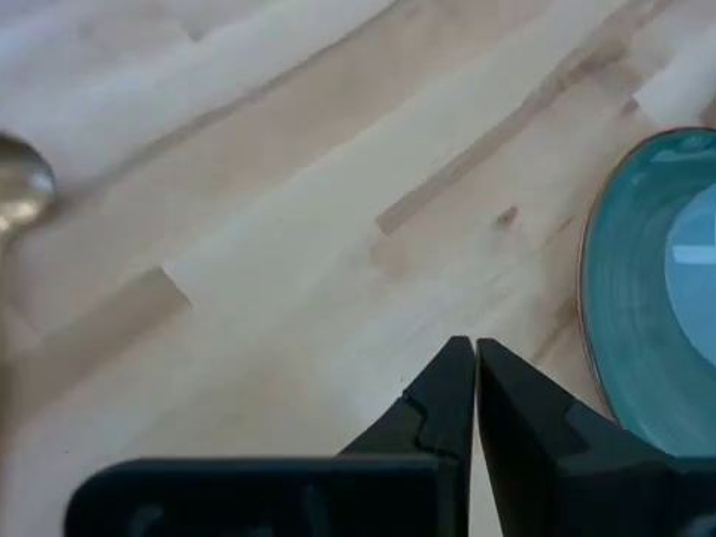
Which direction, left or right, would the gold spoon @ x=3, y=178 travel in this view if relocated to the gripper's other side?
Right.
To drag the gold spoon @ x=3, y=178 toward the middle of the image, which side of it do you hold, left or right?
Right.
